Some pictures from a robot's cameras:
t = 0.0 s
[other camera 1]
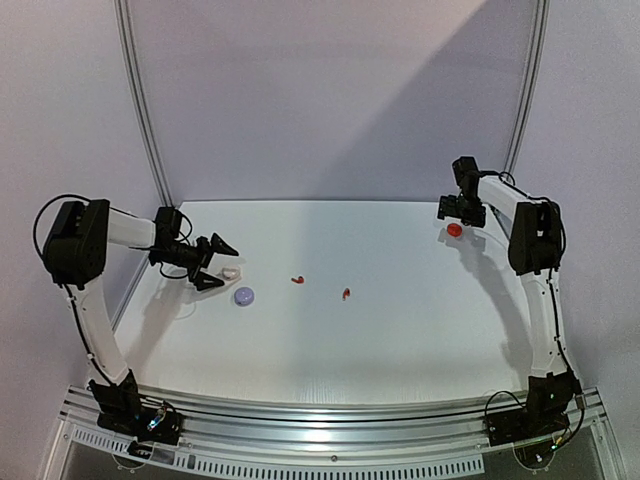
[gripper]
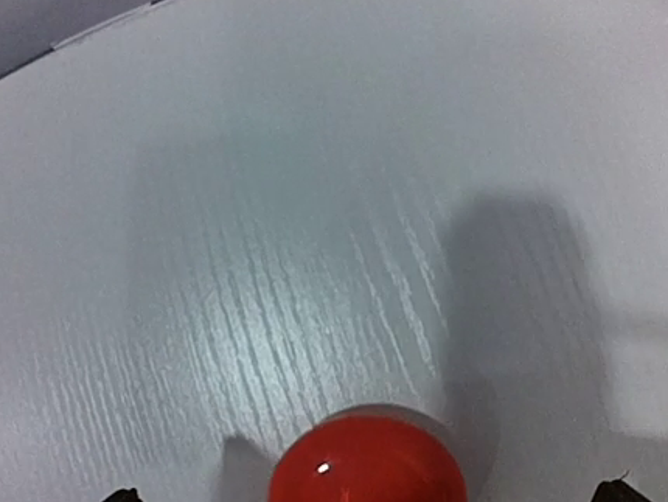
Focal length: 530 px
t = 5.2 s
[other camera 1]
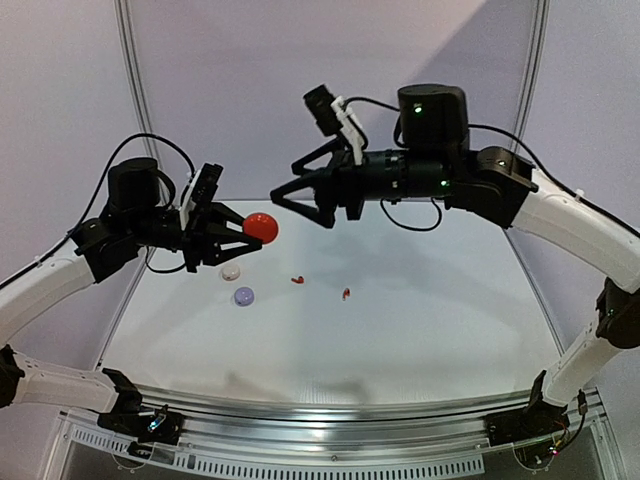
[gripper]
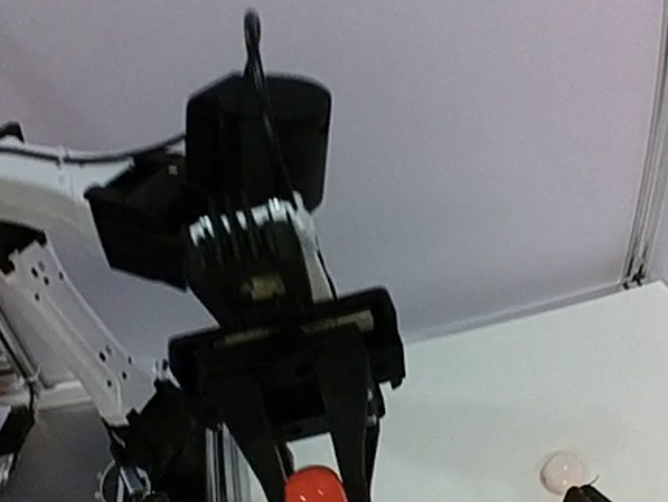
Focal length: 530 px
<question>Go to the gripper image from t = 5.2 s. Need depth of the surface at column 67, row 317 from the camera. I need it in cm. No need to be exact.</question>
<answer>46 centimetres from the camera.</answer>
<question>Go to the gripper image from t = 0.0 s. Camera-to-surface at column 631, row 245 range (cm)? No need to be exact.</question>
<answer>About 14 centimetres.</answer>
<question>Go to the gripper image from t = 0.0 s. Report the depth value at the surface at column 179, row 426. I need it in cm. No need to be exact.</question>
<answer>The surface at column 179, row 426 sits about 14 centimetres away.</answer>
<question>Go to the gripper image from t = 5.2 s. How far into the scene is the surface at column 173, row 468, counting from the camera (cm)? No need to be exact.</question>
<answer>The surface at column 173, row 468 sits about 56 centimetres away.</answer>
